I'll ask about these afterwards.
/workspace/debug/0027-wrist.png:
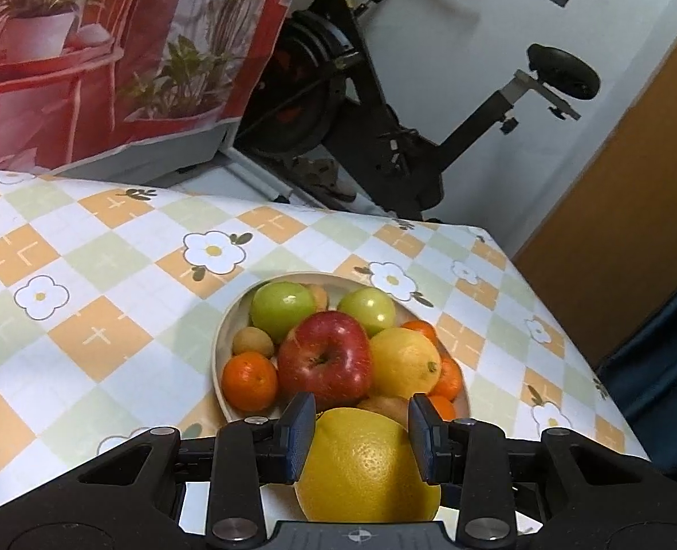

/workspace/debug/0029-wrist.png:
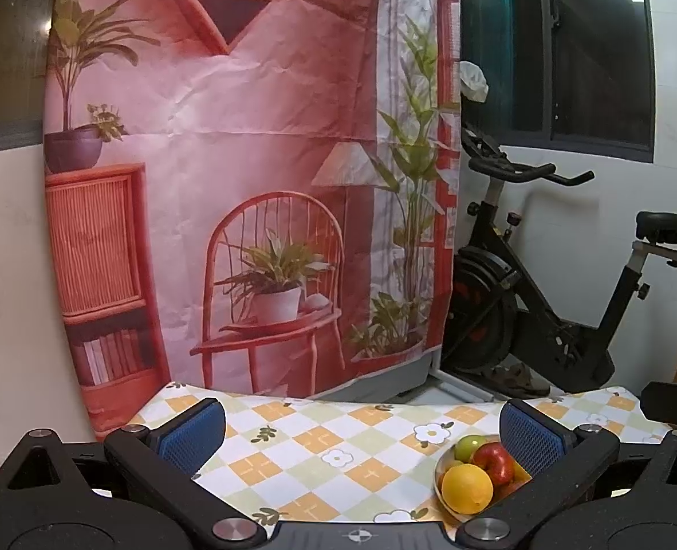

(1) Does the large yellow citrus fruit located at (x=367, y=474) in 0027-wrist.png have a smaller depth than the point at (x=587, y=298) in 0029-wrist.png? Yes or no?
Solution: Yes
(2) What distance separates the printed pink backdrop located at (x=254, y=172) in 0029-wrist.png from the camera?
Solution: 0.970 m
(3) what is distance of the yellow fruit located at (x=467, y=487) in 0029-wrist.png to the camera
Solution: 0.410 m
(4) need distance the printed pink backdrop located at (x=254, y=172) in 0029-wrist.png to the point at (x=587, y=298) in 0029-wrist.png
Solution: 1.295 m
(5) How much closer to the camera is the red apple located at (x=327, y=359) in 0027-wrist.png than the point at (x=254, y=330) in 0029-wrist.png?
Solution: 0.810 m
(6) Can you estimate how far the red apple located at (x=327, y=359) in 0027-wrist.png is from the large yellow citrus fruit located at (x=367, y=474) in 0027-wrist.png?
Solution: 0.117 m
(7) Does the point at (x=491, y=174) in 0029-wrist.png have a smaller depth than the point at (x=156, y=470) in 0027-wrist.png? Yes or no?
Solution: No
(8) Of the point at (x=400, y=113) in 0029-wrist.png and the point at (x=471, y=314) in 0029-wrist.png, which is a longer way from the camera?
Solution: The point at (x=471, y=314) in 0029-wrist.png
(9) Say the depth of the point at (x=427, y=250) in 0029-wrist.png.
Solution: 1.417 m
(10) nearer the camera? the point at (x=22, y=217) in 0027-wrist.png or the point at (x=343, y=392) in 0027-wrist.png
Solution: The point at (x=343, y=392) in 0027-wrist.png
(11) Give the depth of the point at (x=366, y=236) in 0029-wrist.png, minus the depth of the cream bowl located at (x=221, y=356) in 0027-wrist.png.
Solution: 0.975 m
